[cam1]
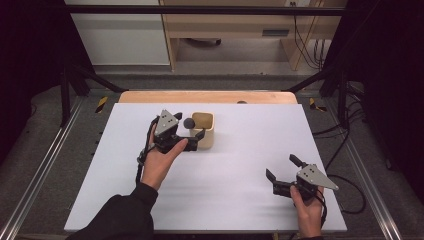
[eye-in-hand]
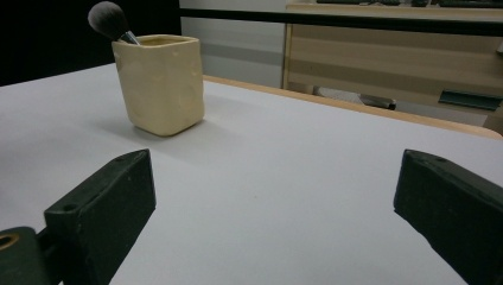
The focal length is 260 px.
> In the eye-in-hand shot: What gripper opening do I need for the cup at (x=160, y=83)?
around 97 millimeters
